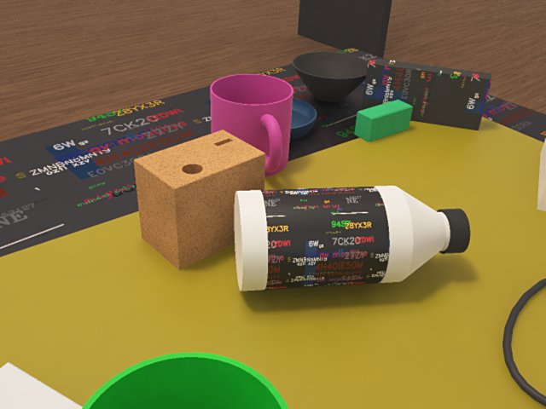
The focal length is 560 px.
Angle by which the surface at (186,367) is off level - 89°
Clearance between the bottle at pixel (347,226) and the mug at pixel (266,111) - 0.07 meters
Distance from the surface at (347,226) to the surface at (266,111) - 0.16 meters
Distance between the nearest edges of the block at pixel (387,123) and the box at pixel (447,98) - 0.01 meters
